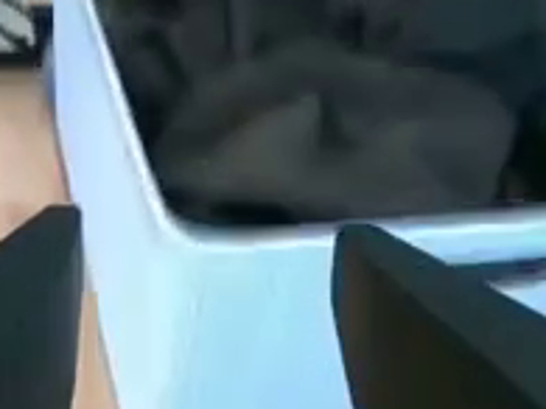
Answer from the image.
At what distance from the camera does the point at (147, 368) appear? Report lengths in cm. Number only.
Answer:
44.4
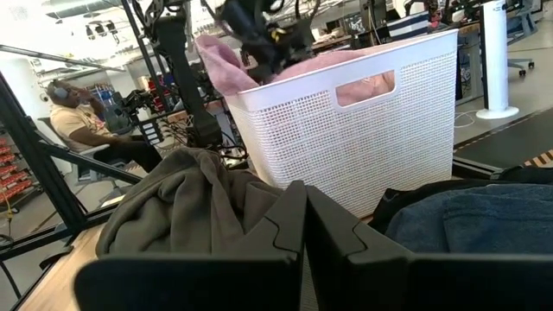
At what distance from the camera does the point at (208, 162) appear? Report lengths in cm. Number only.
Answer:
35.8
